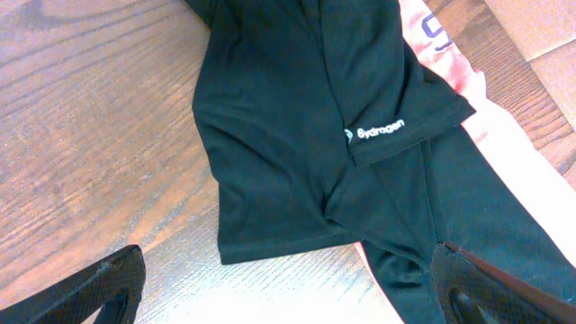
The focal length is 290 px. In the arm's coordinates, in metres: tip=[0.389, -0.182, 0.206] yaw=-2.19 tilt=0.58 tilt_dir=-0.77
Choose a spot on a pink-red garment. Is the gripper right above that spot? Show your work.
Pink-red garment: pixel (544, 193)
Going straight down, the gripper lands at: (265, 223)
Offset right in the image: about 0.320 m
Offset up in the image: about 0.034 m
Image right, in the arm's axes = (cos(yaw), sin(yaw)) = (cos(-2.19), sin(-2.19)) = (-0.580, -0.814)
Image up, in the arm's axes = (-sin(yaw), cos(yaw)) = (0.814, -0.580)
Move = offset right * image right + offset up * image up = 0.320 * (-0.580, -0.814) + 0.034 * (0.814, -0.580) = (-0.158, -0.280) m
New position = tip + move = (0.389, -0.182) + (-0.158, -0.280) = (0.231, -0.462) m
Length of the move = sqrt((-0.158)^2 + (-0.280)^2) = 0.322 m
Lined up (within 0.02 m)? 0.322 >= 0.02, so no
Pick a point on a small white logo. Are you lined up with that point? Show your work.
Small white logo: pixel (364, 134)
Going straight down, the gripper lands at: (265, 223)
Offset right in the image: about 0.099 m
Offset up in the image: about 0.092 m
Image right, in the arm's axes = (cos(yaw), sin(yaw)) = (cos(-2.19), sin(-2.19)) = (-0.580, -0.814)
Image up, in the arm's axes = (-sin(yaw), cos(yaw)) = (0.814, -0.580)
Move = offset right * image right + offset up * image up = 0.099 * (-0.580, -0.814) + 0.092 * (0.814, -0.580) = (0.017, -0.134) m
New position = tip + move = (0.389, -0.182) + (0.017, -0.134) = (0.406, -0.316) m
Length of the move = sqrt(0.017^2 + (-0.134)^2) = 0.135 m
Lined up (within 0.02 m)? 0.135 >= 0.02, so no
